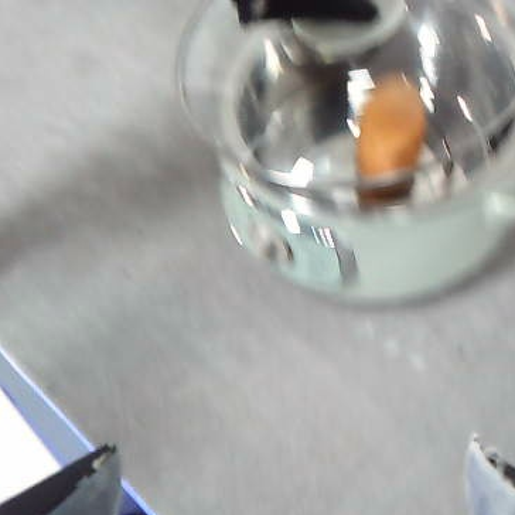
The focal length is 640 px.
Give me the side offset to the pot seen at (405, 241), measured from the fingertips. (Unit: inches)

Right by 2.7 inches.

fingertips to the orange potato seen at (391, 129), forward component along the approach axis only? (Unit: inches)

Approx. 15.0 inches.

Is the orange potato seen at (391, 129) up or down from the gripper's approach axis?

Up.

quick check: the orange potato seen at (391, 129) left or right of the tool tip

Right.

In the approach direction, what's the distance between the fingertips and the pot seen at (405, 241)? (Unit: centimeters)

Approx. 30.5 centimeters.

